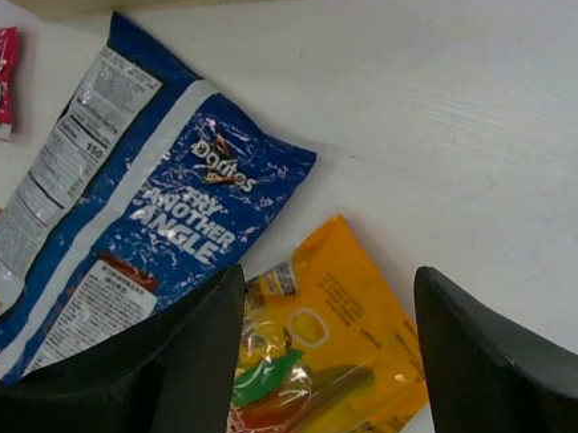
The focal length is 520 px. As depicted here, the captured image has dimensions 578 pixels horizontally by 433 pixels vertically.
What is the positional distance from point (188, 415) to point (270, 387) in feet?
0.73

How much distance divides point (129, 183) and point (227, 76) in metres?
0.10

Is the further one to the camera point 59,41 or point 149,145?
point 59,41

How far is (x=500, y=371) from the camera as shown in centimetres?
7.4

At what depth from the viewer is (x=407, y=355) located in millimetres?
306

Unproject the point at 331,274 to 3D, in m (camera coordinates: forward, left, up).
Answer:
(0.326, -0.027, -0.036)

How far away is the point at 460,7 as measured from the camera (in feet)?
1.09

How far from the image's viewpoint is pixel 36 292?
1.229 feet

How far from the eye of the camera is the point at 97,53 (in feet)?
1.28

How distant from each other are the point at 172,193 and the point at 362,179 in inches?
5.08

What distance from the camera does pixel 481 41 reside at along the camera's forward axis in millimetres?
331

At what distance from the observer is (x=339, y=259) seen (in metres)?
0.33

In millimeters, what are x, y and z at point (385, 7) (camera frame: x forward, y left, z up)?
(344, -65, 140)

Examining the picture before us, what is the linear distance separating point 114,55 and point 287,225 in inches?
6.77

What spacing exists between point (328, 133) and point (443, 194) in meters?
0.09

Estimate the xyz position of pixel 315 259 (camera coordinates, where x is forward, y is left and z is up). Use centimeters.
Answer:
(33.6, -1.7, -2.8)

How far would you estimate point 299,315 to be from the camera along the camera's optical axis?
0.32 meters

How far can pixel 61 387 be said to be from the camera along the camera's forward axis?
70 millimetres

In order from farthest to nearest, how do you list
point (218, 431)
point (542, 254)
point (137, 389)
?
point (542, 254) > point (218, 431) > point (137, 389)

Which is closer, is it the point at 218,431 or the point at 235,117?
the point at 218,431

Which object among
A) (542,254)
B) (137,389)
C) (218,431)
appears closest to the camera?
(137,389)

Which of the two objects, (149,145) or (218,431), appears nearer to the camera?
(218,431)

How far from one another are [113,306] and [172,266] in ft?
0.15
